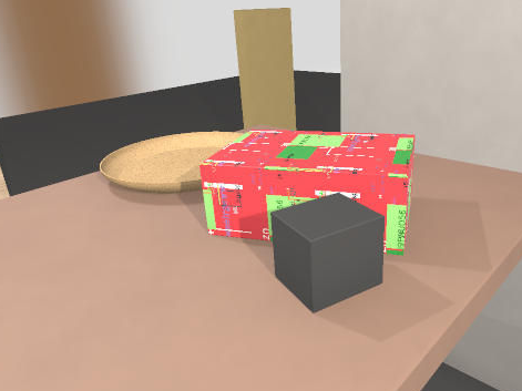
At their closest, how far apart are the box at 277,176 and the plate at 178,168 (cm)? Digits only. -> 0.9
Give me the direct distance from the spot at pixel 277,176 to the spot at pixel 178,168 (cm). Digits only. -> 25.4
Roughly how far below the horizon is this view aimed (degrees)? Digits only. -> 23
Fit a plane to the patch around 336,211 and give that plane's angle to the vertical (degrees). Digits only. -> 90
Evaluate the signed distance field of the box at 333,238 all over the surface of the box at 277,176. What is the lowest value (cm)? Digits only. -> 0.7
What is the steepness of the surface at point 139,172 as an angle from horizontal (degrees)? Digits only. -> 0
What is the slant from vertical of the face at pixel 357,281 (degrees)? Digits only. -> 0
